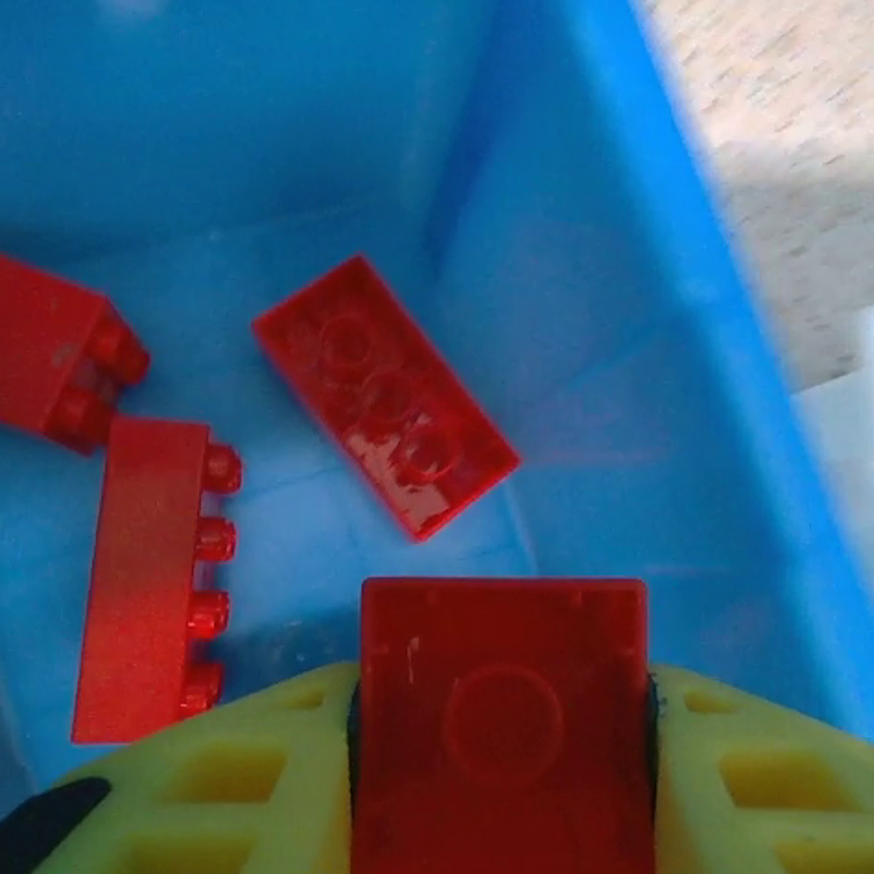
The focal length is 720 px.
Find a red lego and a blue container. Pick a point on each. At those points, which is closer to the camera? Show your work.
Red lego: at (504, 666), depth ≈ 7.6 cm
Blue container: at (642, 277), depth ≈ 10.0 cm
Compare the depths: 7.6 < 10.0
Answer: red lego
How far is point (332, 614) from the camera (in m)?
0.177
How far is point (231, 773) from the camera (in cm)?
7.0
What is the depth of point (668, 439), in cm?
10.8
